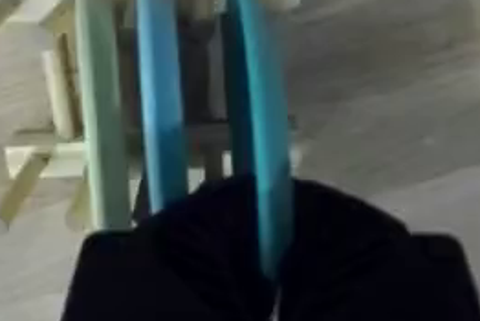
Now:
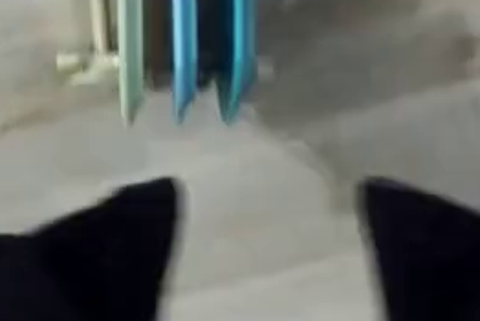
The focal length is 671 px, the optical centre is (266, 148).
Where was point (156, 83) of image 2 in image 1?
[140, 173]
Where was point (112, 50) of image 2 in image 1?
[79, 135]
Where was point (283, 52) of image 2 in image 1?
[309, 120]
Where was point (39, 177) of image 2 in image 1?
out of view
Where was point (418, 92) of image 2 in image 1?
out of view
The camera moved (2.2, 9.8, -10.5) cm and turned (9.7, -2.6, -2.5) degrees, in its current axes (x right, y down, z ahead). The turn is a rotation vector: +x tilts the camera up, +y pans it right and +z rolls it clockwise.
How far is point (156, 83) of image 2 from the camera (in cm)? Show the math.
Match in image 1: (140, 173)
Lens distortion: small
Without the rotation = (140, 173) rotated by (-9.7, 2.6, 2.5) degrees = (166, 283)
Disparity in y = 283 − 83 = 200 px
Pixels from centre = 283 − 148 = 135 px
Depth = (focal length × move down − pixels from centre × move ahead) / disparity = (671 × 9.8 − 135 × (-10.5)) / 200 = (6575.8 − (-1417.5)) / 200 = 7993.3 / 200 = 40.0 cm
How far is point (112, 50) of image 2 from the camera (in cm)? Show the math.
Match in image 1: (79, 135)
Lens distortion: small
Without the rotation = (79, 135) rotated by (-9.7, 2.6, 2.5) degrees = (108, 241)
Disparity in y = 241 − 50 = 191 px
Pixels from centre = 241 − 148 = 93 px
Depth = (focal length × move down − pixels from centre × move ahead) / disparity = (671 × 9.8 − 93 × (-10.5)) / 191 = (6575.8 − (-976.5)) / 191 = 7552.3 / 191 = 39.5 cm
